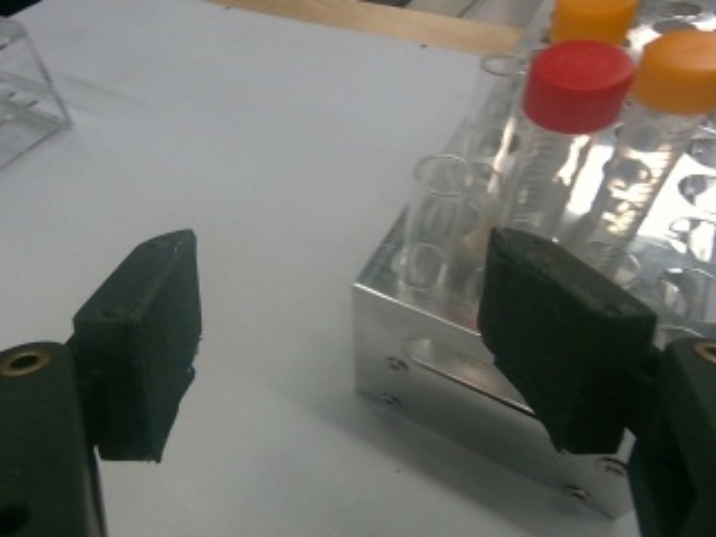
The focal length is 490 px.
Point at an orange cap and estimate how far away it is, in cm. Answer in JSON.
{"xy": [692, 61], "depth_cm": 11.0}
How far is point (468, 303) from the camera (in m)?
0.139
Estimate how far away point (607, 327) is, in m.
0.070
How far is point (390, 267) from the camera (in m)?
0.151
